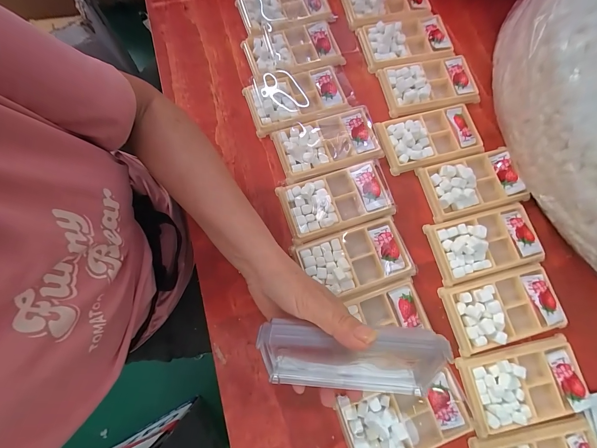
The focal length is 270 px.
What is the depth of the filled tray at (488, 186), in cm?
36.0
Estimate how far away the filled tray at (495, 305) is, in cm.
32.7
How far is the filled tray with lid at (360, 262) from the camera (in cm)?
33.3
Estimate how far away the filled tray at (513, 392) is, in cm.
30.7
